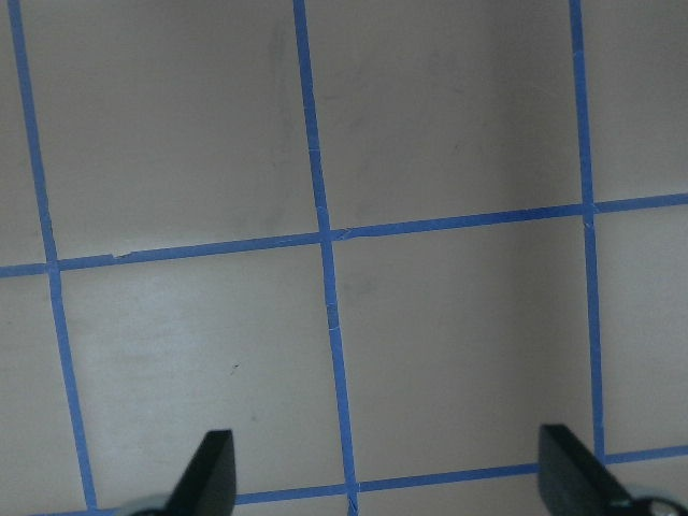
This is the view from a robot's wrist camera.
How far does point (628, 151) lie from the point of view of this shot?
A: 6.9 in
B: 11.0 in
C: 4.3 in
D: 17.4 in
D: 17.4 in
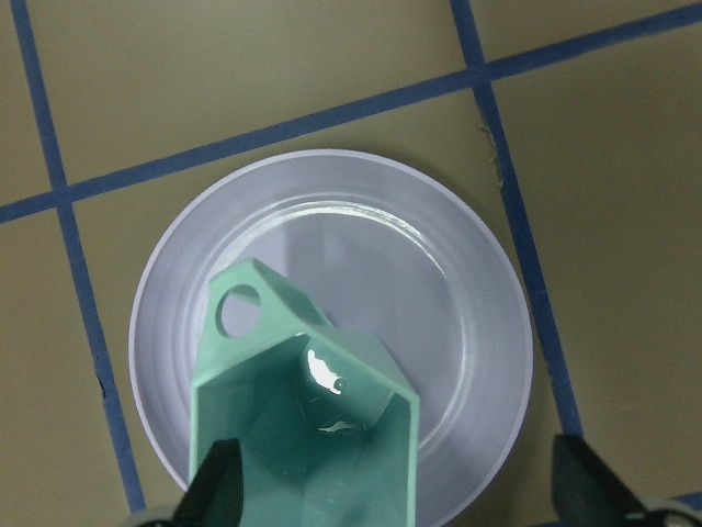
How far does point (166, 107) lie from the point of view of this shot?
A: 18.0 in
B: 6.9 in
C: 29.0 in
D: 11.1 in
D: 11.1 in
